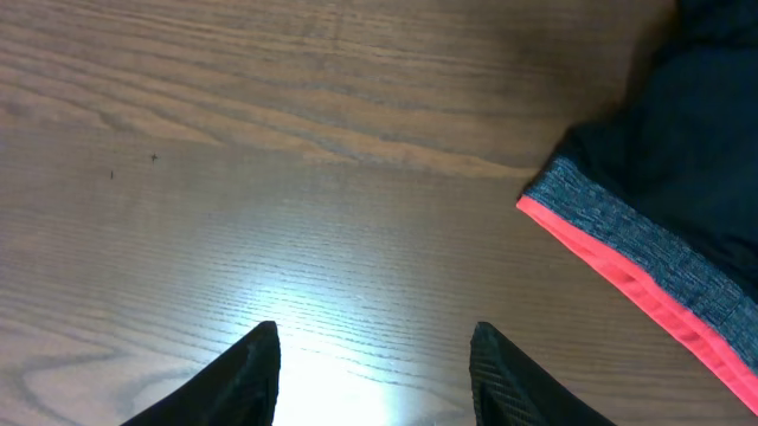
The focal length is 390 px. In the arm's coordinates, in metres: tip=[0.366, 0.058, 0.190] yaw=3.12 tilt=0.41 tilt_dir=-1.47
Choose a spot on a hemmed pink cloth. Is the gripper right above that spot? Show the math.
Hemmed pink cloth: pixel (614, 266)
Spot straight below the gripper: (390, 251)
Gap right in the image ≈ 0.162 m
Gap up in the image ≈ -0.008 m
Image right, in the arm's axes = (cos(yaw), sin(yaw)) = (cos(3.12), sin(3.12)) = (-1.000, 0.022)
Image up, in the arm's axes = (-sin(yaw), cos(yaw)) = (-0.022, -1.000)
Move = gap right · image right + gap up · image up = 0.162 · (-1.000, 0.022) + (-0.008) · (-0.022, -1.000) = (-0.162, 0.012) m
New position = tip + move = (0.366, 0.058) + (-0.162, 0.012) = (0.204, 0.070) m
Distance to move = √((-0.162)² + 0.012²) = 0.162 m
Lined up (within 0.02 m)? 0.162 ≥ 0.02, so no
